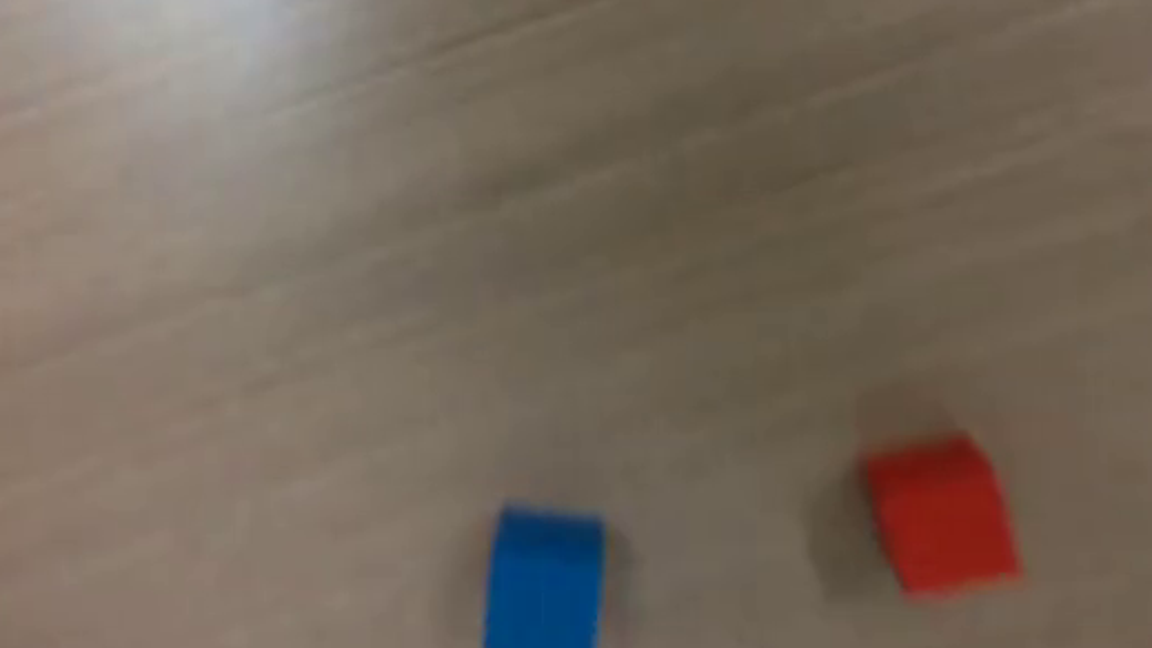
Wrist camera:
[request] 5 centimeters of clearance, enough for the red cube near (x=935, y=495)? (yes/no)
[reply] yes
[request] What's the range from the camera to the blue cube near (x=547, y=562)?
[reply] I'd estimate 30 centimeters.
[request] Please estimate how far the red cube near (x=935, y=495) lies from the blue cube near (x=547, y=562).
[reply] 9 centimeters or so.
